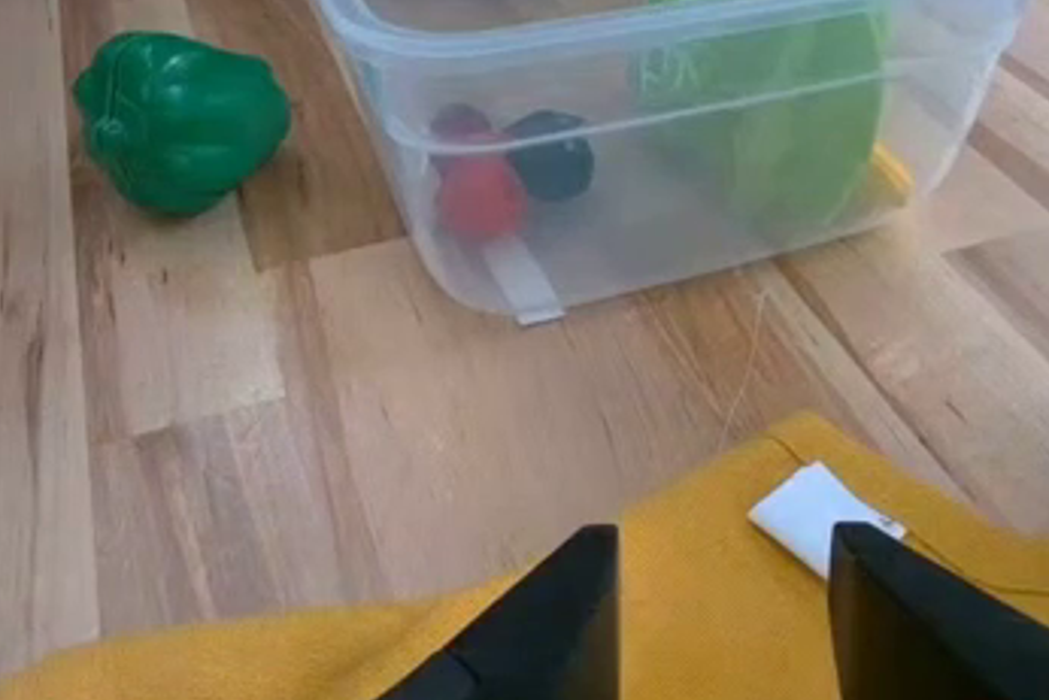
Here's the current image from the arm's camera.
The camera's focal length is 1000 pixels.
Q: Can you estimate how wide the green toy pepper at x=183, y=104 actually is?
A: Approximately 48 mm
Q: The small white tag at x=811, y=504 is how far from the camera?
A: Approximately 194 mm
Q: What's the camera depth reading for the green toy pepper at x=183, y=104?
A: Approximately 256 mm
